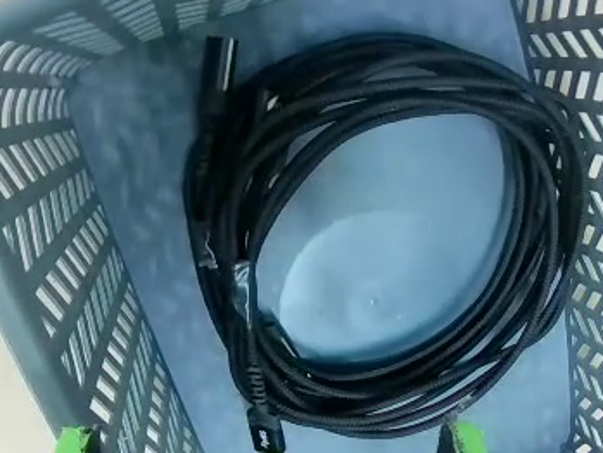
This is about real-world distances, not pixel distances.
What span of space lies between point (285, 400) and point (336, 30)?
16.4 centimetres

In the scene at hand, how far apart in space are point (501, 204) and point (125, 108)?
0.174 metres

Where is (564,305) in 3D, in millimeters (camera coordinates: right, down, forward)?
(131, 38, 293)

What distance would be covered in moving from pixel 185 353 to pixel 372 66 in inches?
5.83

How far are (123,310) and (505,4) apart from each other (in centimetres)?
21.0

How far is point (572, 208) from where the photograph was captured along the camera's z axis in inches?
10.13

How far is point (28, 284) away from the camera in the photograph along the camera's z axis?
14.4 centimetres

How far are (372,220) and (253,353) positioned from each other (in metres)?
0.078

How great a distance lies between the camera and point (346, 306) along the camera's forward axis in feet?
0.931

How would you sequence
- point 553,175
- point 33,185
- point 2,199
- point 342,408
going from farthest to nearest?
point 342,408, point 553,175, point 33,185, point 2,199

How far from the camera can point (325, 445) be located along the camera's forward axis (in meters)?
0.302

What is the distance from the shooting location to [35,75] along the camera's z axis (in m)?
0.181

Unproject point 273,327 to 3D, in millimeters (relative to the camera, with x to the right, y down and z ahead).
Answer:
(-12, 45, 277)

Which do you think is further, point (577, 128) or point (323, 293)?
point (323, 293)

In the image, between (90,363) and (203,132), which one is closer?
(90,363)

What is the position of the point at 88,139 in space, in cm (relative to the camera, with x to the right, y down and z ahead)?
(-8.5, -3.6, 24.2)

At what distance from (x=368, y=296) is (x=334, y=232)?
0.035 meters

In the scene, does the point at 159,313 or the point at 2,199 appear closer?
the point at 2,199

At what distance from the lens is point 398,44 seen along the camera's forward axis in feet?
0.808

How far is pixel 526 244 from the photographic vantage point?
0.283 metres

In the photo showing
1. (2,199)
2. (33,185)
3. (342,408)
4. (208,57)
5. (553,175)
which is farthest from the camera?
(342,408)

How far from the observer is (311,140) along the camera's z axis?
0.250 metres

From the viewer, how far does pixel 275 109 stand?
0.241 meters
